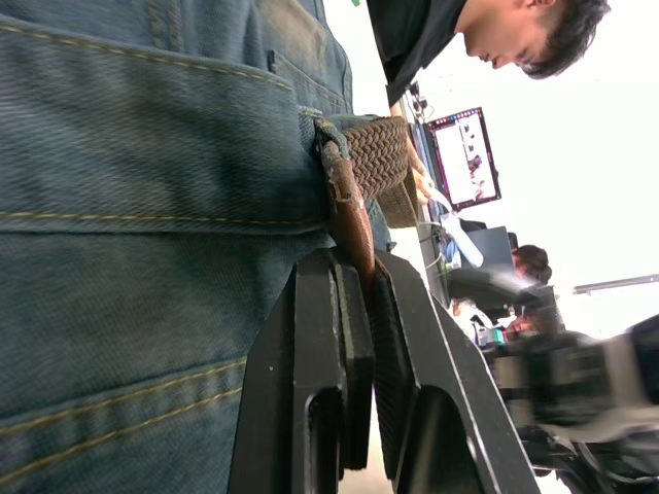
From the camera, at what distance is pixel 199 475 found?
0.317 feet

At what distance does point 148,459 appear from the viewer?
0.289 ft

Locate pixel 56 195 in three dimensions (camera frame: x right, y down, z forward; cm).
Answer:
(-5.6, -1.1, 8.3)

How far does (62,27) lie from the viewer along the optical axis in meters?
0.09

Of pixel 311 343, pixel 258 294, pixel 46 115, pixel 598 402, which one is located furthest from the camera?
pixel 598 402

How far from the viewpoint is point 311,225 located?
118 millimetres

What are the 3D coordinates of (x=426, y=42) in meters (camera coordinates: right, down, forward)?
(0.221, -0.454, 0.899)

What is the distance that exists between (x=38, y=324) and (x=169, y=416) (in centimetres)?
3.5

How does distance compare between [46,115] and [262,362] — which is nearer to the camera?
[262,362]

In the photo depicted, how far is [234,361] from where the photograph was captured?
0.11 m

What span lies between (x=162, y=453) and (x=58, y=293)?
0.04m

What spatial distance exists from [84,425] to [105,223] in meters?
0.04

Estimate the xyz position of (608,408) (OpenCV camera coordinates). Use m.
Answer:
(0.146, 0.084, 0.208)

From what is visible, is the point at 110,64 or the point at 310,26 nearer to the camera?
the point at 110,64

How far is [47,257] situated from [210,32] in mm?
103

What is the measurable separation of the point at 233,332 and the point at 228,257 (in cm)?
2.0

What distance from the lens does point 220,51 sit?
149 mm

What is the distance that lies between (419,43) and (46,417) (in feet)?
3.20

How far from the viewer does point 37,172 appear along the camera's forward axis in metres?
0.08

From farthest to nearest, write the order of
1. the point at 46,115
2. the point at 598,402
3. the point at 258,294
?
the point at 598,402, the point at 258,294, the point at 46,115

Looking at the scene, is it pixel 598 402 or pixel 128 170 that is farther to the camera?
pixel 598 402

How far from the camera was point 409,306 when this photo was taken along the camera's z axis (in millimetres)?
68

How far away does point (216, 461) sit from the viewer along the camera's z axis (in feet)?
0.33
